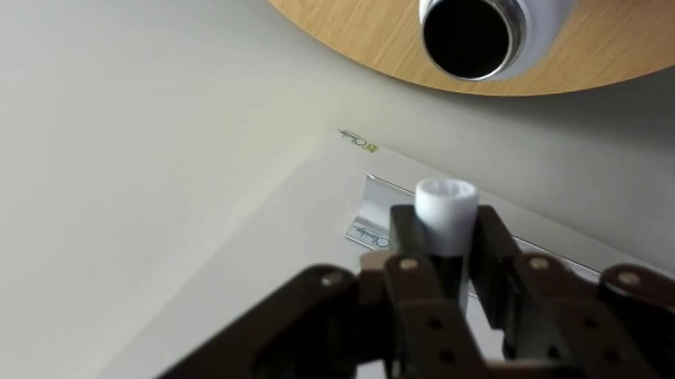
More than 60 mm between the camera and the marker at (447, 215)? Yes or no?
yes
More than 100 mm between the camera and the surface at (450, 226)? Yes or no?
yes
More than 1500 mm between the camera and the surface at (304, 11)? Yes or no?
no
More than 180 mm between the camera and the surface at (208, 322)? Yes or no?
yes
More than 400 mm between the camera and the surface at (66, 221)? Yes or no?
yes
